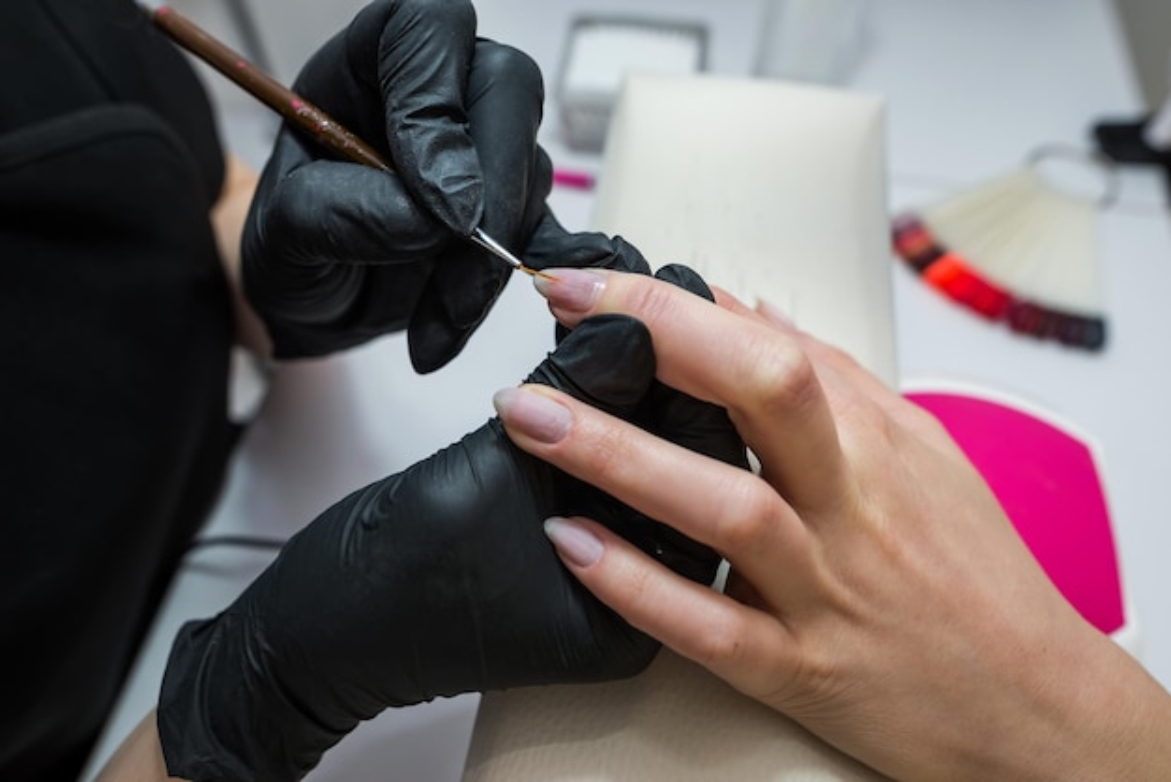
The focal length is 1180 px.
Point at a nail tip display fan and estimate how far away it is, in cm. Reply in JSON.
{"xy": [1014, 257], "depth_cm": 40.8}
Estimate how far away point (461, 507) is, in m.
0.222
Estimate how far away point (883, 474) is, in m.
0.247
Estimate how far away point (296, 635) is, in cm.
22.8
